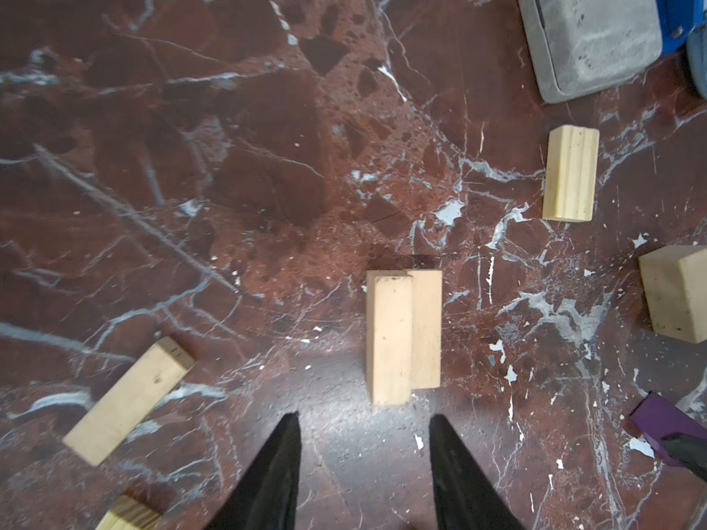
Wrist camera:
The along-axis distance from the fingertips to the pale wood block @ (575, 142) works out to 15.8 centimetres.
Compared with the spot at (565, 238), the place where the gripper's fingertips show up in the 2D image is lower.
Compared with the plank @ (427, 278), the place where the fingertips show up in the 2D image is lower.
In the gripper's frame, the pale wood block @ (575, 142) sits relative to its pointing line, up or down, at 6.6 centimetres up.
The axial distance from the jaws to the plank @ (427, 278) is 11.1 centimetres.
